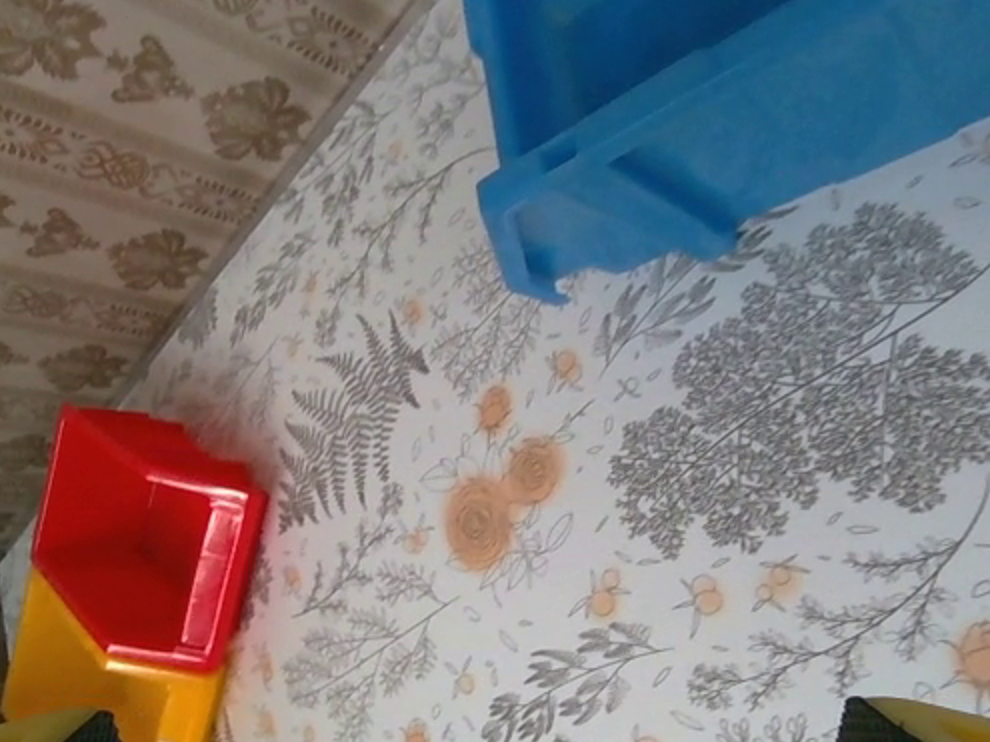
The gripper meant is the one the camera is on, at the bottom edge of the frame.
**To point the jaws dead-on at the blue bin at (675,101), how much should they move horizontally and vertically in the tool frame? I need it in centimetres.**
5.3 cm to the right; 6.7 cm up

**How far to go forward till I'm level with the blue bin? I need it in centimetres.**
about 14.8 cm

